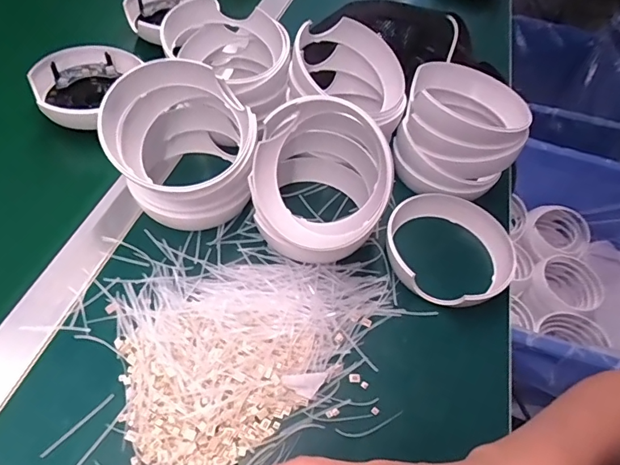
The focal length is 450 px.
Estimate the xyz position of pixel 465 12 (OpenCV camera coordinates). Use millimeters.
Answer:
(286, -406, 828)

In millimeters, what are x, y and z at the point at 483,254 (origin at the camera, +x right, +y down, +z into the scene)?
(174, 22, 451)

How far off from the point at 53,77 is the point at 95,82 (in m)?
0.042

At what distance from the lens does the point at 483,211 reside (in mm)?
441

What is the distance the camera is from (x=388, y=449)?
0.319 m

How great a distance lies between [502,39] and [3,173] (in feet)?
3.546

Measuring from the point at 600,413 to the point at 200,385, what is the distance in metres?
0.262

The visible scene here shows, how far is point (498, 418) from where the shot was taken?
0.337 meters

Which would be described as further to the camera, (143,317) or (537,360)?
(537,360)

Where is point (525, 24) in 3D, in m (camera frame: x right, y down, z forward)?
(0.574, -0.555, 1.198)

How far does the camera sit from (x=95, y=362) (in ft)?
1.080

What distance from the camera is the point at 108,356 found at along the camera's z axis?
333 millimetres

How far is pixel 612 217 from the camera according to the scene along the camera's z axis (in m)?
0.893

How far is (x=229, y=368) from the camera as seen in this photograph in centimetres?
32.8

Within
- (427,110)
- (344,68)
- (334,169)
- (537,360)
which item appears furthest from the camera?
(537,360)

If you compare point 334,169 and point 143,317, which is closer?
point 143,317

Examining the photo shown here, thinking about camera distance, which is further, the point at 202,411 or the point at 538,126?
the point at 538,126

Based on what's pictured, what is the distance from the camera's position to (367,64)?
1.589 feet

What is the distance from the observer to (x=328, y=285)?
38.7cm

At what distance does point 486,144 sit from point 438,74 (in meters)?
0.111

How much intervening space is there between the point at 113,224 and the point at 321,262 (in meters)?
0.190

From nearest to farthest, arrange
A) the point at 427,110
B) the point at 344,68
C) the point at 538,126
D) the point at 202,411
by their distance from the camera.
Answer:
the point at 202,411
the point at 427,110
the point at 344,68
the point at 538,126

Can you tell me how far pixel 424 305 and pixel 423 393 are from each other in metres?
0.077
